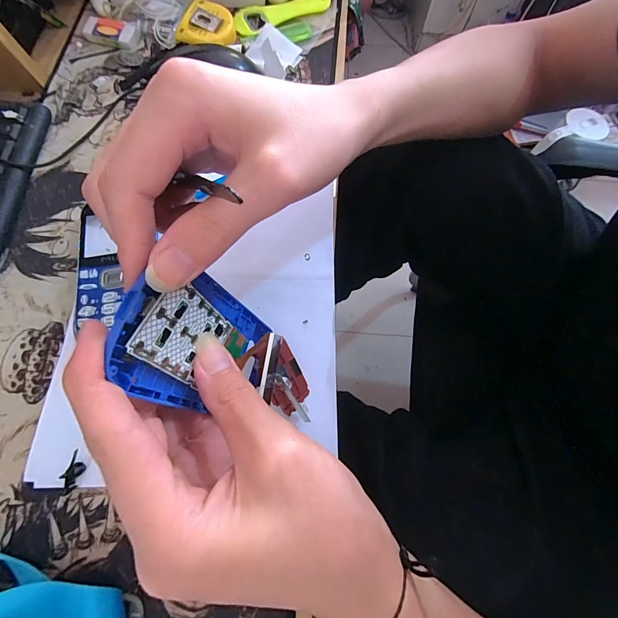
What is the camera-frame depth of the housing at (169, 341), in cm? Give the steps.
Edge pixels: (217, 283), (127, 395)
Real size parallel to the image plane ≈ 7.6 cm
Size in the image = √((217 − 127)² + (395 − 283)²) = 144 px
Focal length ≈ 330 px
Depth = focal length × real size ÷ size in the image = 330 × 7.6 ÷ 144 = 17.4 cm
